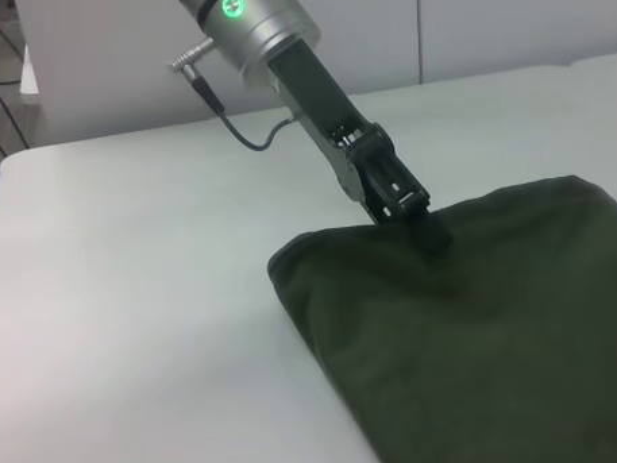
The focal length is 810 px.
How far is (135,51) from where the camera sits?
2.693ft

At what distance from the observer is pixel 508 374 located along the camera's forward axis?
42.4 cm

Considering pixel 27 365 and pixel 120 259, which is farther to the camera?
pixel 120 259

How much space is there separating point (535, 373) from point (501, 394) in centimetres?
2.5

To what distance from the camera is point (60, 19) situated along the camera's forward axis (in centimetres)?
79.5

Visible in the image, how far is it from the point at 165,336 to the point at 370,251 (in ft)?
0.475

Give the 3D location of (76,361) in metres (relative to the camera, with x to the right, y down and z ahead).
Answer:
(-0.134, 0.075, 0.486)

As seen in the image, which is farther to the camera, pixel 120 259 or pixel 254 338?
pixel 120 259

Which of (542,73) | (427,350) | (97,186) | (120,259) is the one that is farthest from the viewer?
(542,73)

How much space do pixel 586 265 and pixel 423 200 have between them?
111 mm

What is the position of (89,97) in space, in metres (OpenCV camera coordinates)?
(-0.216, -0.133, 0.834)

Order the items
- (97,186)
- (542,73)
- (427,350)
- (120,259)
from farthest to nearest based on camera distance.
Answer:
1. (542,73)
2. (97,186)
3. (120,259)
4. (427,350)

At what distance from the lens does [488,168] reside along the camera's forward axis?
66.4cm

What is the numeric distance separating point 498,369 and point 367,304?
0.323 feet

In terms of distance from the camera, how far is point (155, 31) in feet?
2.677

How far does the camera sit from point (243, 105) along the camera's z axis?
0.866 m

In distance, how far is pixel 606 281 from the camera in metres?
0.484

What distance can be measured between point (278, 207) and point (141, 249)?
109 millimetres

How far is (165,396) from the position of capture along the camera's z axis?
0.447 m

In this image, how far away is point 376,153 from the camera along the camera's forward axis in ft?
1.630

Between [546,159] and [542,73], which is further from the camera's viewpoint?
[542,73]

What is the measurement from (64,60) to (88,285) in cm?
33.3

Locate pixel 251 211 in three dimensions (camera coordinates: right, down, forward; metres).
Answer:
(-0.044, -0.016, 0.641)
